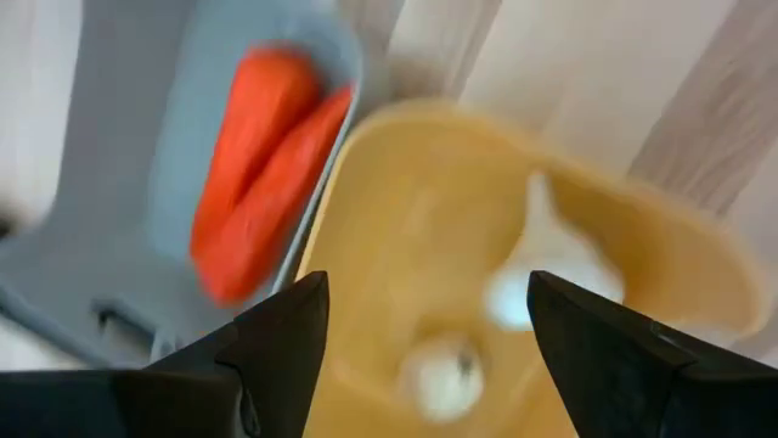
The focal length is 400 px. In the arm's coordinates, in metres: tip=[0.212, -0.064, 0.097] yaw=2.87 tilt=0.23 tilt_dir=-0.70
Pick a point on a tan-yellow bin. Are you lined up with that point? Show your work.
Tan-yellow bin: at (632, 260)
Going straight down, the gripper lands at: (454, 209)
Error right in the picture ≈ 0.084 m
Error up in the picture ≈ -0.017 m
Picture right, in the arm's axes = (cos(yaw), sin(yaw)) = (cos(2.87), sin(2.87)) = (-0.963, 0.268)
Picture up, in the arm's axes = (-sin(yaw), cos(yaw)) = (-0.268, -0.963)
Move = error right × picture right + error up × picture up = 0.084 × (-0.963, 0.268) + (-0.017) × (-0.268, -0.963) = (-0.076, 0.039) m
New position = tip + move = (0.212, -0.064) + (-0.076, 0.039) = (0.136, -0.025) m
Distance to move = √((-0.076)² + 0.039²) = 0.085 m
Lined up (within 0.02 m)? 0.085 ≥ 0.02, so no
